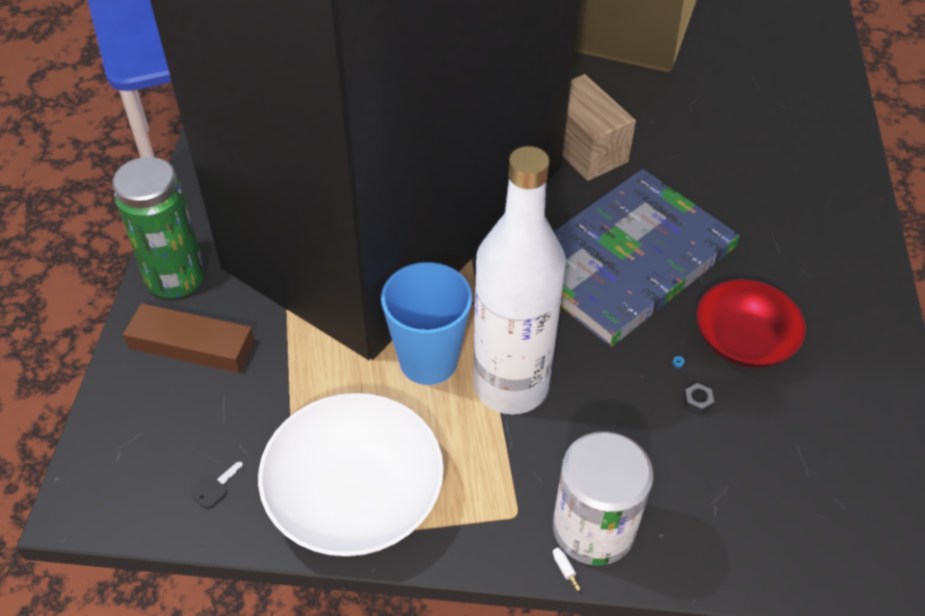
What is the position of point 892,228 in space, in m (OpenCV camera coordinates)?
(0.486, -0.090, 1.164)

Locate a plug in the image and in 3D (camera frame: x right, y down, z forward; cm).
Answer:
(566,566), at (9.0, 22.5, 89.6)

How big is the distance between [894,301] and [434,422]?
511 mm

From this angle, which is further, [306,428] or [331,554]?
[306,428]

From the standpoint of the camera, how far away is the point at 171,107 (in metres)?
2.648

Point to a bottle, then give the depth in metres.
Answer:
(517, 294), 0.859 metres

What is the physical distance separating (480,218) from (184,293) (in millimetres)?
321

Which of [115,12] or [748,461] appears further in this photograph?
[115,12]

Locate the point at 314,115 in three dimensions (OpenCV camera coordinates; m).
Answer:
(-0.117, -0.152, 0.813)

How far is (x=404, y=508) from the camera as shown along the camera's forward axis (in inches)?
36.59

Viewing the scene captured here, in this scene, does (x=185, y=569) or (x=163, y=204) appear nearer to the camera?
(x=185, y=569)

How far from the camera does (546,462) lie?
38.25 inches

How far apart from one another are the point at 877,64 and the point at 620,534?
7.628ft

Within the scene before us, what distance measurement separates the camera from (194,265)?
1070 millimetres

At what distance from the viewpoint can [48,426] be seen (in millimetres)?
2048

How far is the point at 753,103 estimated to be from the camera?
129.6 centimetres

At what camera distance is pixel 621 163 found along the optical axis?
122.0 centimetres

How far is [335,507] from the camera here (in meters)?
0.934

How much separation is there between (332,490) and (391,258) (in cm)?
22.1
